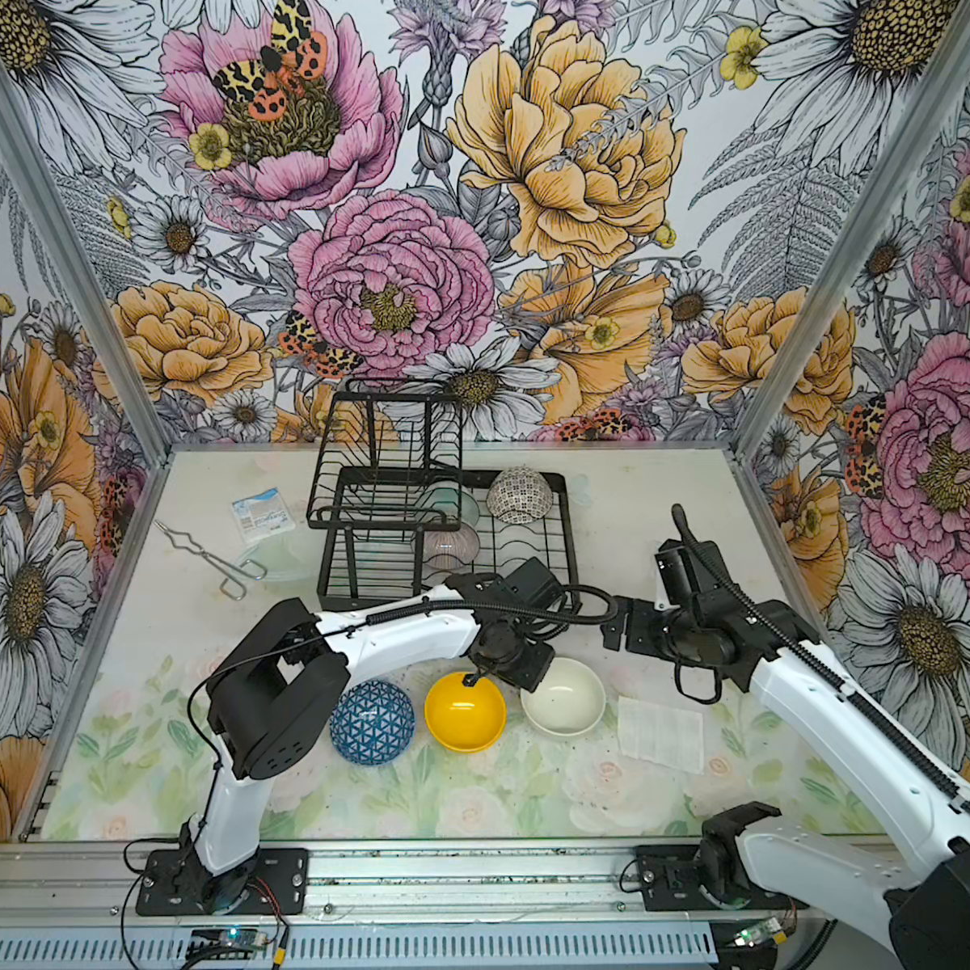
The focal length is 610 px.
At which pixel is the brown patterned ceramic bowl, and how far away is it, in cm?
(517, 495), 112.0 cm
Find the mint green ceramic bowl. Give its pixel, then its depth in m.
(449, 502), 0.818 m
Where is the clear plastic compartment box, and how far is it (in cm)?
(661, 735), 87.2 cm
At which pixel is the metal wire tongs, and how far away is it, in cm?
(234, 575), 104.8 cm
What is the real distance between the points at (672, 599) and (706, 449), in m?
0.719
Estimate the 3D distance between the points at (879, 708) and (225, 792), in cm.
55.5
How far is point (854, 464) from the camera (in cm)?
96.8
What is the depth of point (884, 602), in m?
0.905
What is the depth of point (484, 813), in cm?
80.8
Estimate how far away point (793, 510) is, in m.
1.127
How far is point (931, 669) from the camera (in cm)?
82.3
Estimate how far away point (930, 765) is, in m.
0.444
